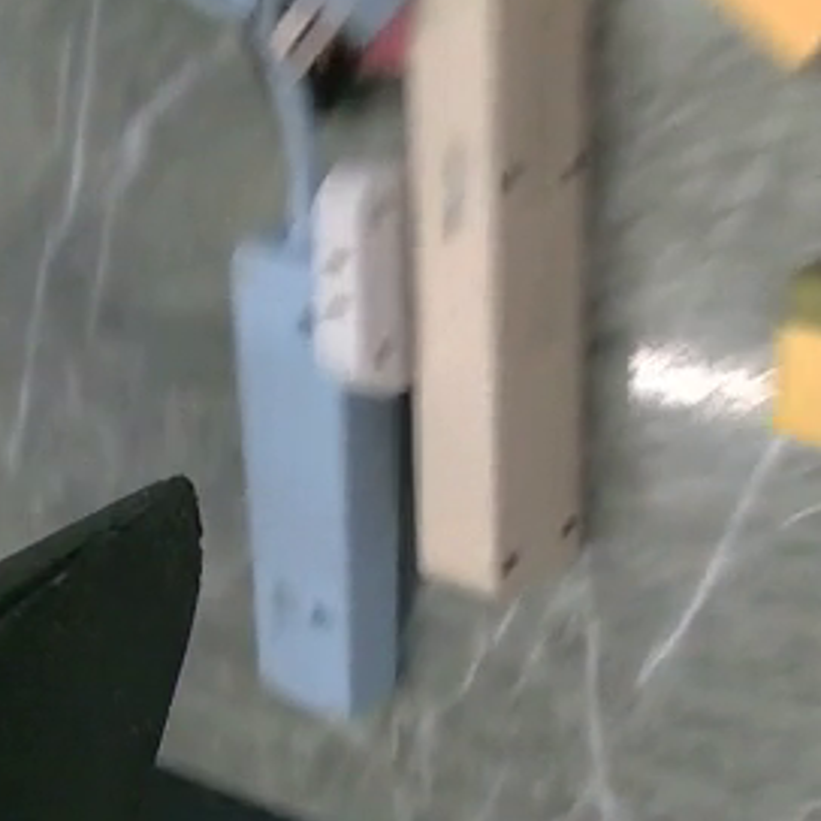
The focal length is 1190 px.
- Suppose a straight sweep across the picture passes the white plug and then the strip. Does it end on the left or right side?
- Right
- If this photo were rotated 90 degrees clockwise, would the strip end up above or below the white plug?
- Below
